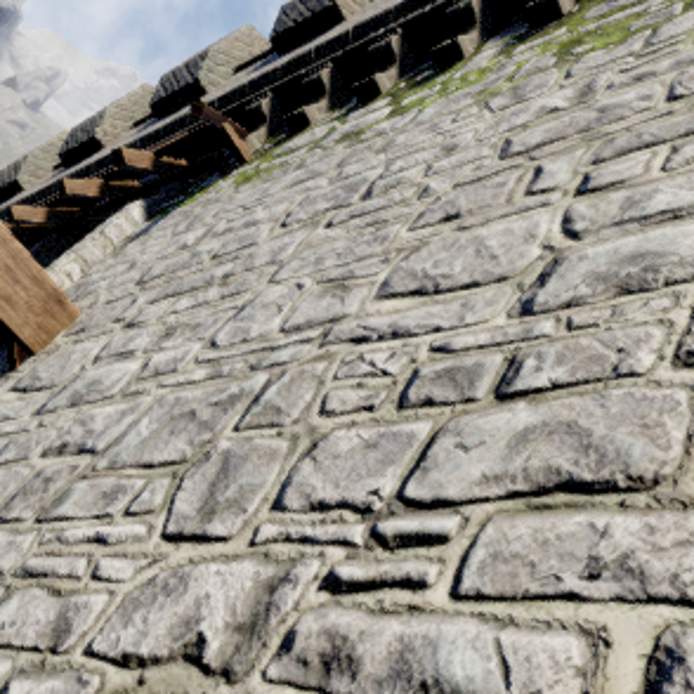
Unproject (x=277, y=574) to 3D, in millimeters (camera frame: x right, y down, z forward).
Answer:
(-198, 694, 2300)

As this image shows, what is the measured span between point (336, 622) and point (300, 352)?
5.68 ft

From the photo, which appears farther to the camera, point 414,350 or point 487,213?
point 487,213

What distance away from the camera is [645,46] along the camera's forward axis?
4507 millimetres

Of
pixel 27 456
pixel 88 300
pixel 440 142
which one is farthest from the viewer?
pixel 88 300

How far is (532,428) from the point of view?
2.18m

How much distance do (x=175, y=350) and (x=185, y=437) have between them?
1.18 m

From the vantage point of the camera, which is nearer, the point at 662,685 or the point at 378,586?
the point at 662,685

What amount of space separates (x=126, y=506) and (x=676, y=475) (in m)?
2.31

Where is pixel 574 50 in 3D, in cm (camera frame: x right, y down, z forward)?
(162, -207, 526)

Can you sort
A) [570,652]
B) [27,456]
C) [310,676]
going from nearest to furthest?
[570,652] → [310,676] → [27,456]

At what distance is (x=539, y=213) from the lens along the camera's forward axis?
3376 mm

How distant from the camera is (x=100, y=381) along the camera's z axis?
488 cm

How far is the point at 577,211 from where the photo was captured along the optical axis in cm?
319

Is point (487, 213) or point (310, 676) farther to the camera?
point (487, 213)

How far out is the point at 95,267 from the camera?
815cm

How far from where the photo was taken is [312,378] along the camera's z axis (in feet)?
10.7

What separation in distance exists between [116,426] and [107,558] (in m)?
1.21

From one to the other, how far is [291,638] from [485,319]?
1.39m

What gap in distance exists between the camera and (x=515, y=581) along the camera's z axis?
1.75m

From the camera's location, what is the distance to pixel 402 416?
2630 mm

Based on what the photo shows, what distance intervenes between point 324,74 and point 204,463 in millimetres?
6437

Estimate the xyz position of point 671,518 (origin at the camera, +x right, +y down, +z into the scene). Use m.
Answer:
(0.75, 0.40, 1.63)
